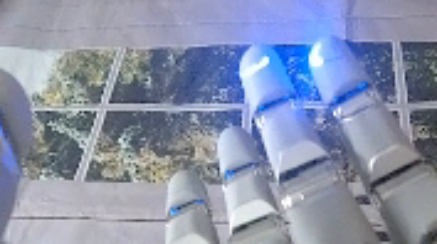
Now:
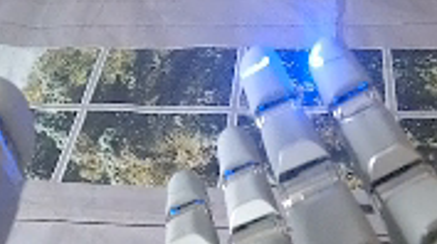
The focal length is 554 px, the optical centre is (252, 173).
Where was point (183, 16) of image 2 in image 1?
[196, 14]
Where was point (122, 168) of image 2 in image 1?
[142, 166]
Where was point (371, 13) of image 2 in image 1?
[380, 6]
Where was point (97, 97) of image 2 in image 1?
[115, 97]
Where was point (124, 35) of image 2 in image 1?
[139, 35]
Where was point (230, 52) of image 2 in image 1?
[242, 50]
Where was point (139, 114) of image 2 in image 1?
[156, 113]
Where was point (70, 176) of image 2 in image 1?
[93, 175]
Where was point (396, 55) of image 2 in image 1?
[405, 48]
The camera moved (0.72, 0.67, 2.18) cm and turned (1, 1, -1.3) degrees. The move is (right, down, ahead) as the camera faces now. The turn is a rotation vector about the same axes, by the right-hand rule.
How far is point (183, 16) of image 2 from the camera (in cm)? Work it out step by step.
Match in image 1: (196, 14)
Lens distortion: small, but non-square pixels can throw off triangulation
Estimated depth ≈ 82.2 cm
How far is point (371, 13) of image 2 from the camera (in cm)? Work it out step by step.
Match in image 1: (380, 6)
Lens distortion: small, but non-square pixels can throw off triangulation
Estimated depth ≈ 79.9 cm
